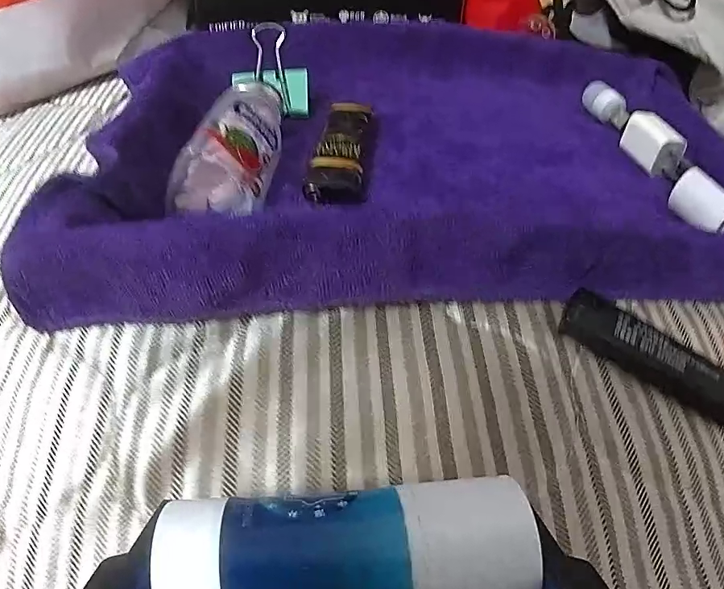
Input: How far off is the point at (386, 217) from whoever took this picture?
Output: around 150 mm
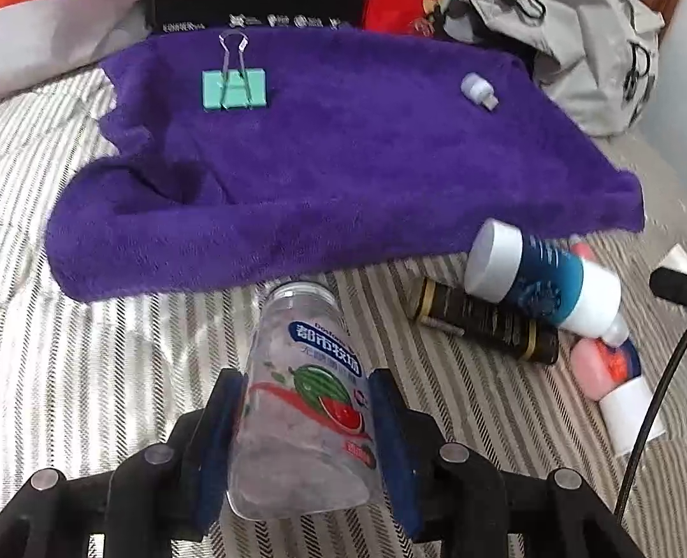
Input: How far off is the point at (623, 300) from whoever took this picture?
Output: around 211 mm
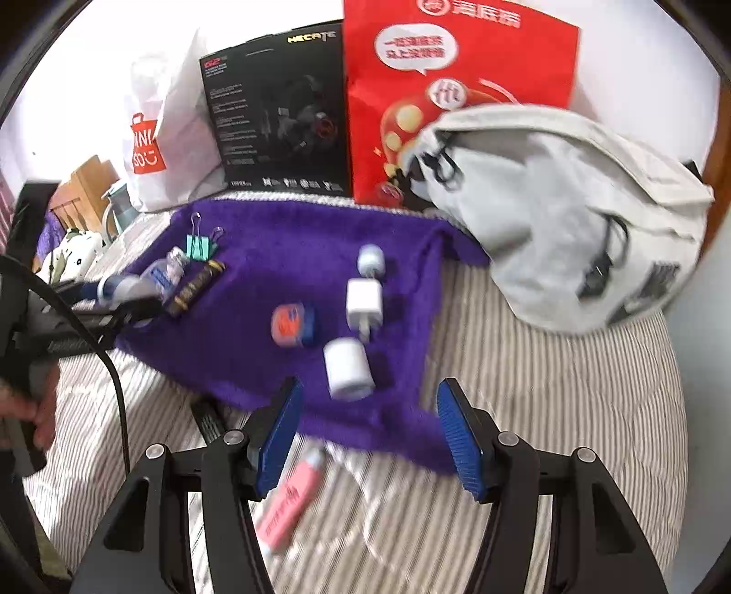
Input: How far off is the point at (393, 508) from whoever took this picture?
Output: around 147 mm
